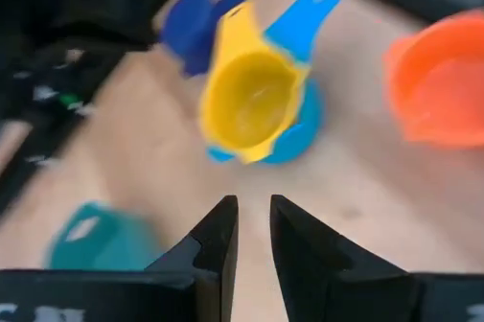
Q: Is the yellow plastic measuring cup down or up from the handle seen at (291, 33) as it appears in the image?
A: Down
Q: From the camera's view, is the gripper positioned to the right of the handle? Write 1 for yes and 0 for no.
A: 0
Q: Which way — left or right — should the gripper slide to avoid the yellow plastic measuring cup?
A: Left
